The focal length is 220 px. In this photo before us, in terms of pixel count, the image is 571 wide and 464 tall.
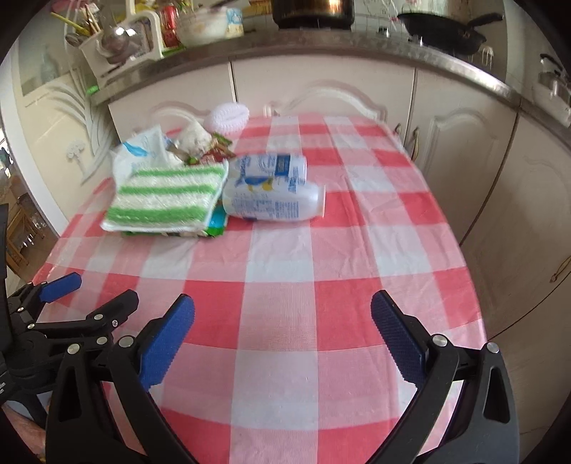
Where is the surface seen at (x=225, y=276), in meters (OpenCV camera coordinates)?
(-0.048, 0.037, 0.177)

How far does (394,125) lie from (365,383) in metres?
0.522

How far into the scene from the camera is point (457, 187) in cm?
51.1

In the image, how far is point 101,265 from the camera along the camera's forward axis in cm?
19.3

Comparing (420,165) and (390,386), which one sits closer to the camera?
(390,386)

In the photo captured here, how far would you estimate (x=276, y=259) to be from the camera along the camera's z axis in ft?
0.608

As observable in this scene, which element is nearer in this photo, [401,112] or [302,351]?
[302,351]

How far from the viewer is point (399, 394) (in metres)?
0.100

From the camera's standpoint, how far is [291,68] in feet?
1.197

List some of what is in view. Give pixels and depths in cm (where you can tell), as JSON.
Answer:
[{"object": "white scrubber", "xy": [228, 116], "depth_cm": 36.5}, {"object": "green wrapper", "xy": [213, 221]}, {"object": "green-striped cloth", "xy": [164, 196], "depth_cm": 18.4}, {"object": "utensil rack", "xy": [92, 55]}, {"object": "white tissue pack", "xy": [142, 150], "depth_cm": 23.8}, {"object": "black wok", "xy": [445, 30]}]

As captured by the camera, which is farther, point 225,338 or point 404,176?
point 404,176

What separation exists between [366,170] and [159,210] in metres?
0.250

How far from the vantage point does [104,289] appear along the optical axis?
171 millimetres

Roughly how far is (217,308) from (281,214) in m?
0.096

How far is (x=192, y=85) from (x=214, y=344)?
522 mm

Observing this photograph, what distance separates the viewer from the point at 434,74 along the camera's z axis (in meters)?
0.306

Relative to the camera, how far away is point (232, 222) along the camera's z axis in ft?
0.718

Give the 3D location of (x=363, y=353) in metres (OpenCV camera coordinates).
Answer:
(0.055, 0.082, 0.125)
